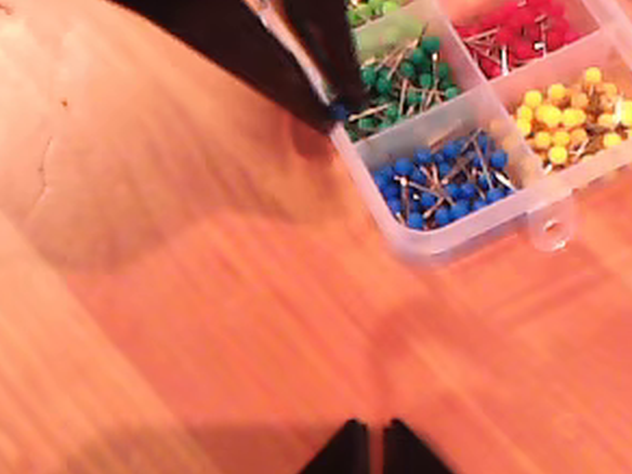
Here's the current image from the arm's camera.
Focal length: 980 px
Q: What's the range from the camera to the point at [336, 20]?
A: That's 14.2 centimeters.
Q: Camera distance of the point at [167, 373]?
A: 20.5 centimeters, roughly.
Q: Is the gap between the camera and the point at [66, 9] smaller than 20 centimeters? (Y/N)
A: N
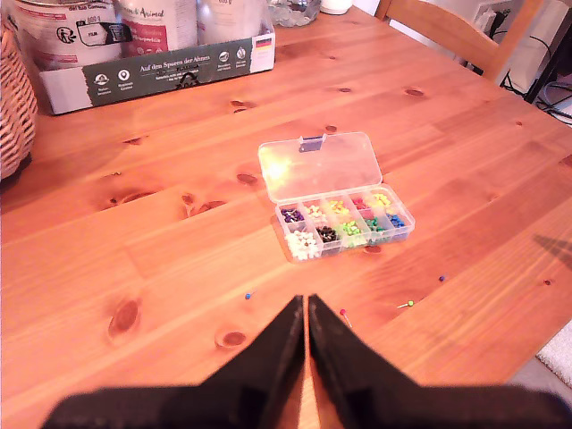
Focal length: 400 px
Q: What's the range from the camera to the point at [382, 212]?
A: That's 40.7 centimeters.
Q: Camera distance of the point at [447, 321]?
A: 34.3 centimeters, roughly.
Q: Is the gap between the camera and the point at [10, 197] smaller than 90 centimeters? (Y/N)
A: Y
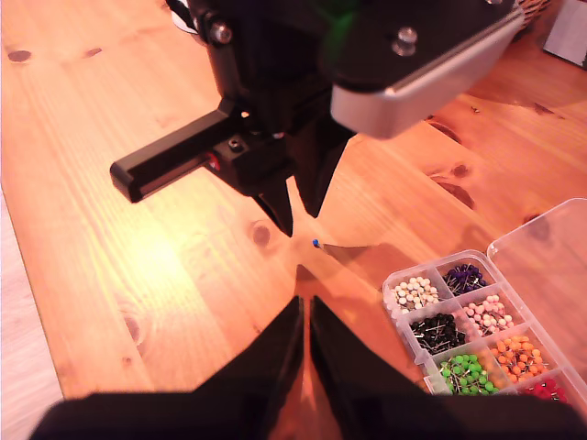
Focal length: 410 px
Q: What's the range from the camera to the point at [52, 327]?
A: That's 25.0 centimeters.
Q: Camera distance of the point at [123, 230]?
A: 29.6 centimeters, roughly.
Q: Is the gap between the camera and the point at [382, 259] smaller than 20 centimeters? (Y/N)
A: N
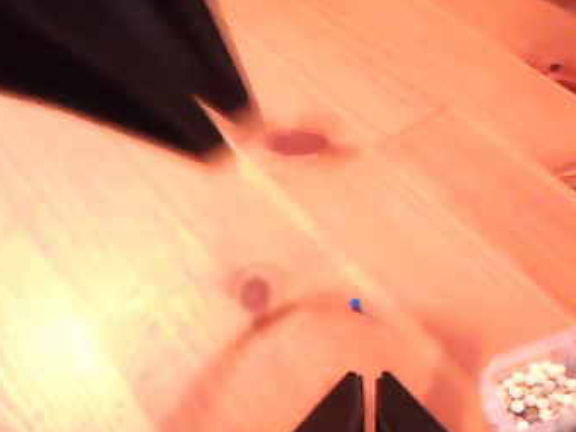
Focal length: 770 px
Q: What's the range from the camera to the point at [226, 212]?
A: That's 32.2 centimeters.
Q: Camera distance of the point at [185, 147]?
A: 20.7 centimeters, roughly.
Q: Is the gap between the camera and the point at [17, 284] smaller than 40 centimeters? (Y/N)
A: Y
